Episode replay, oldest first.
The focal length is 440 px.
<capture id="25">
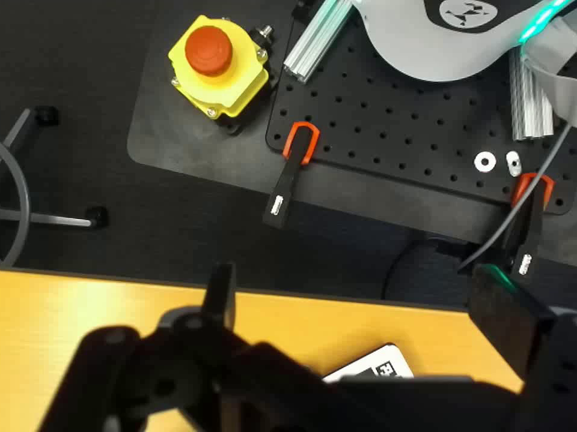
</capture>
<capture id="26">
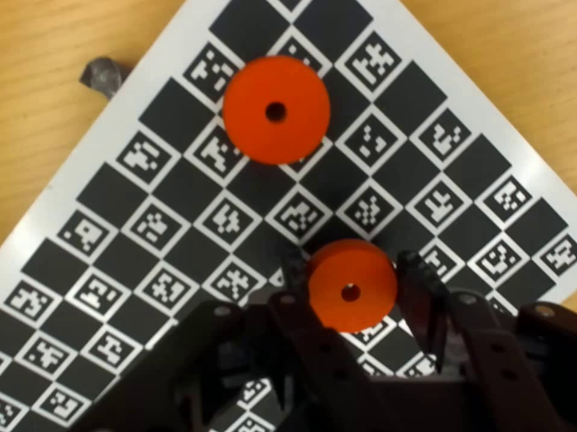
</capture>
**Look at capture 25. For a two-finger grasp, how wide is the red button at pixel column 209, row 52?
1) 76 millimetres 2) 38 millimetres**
2)

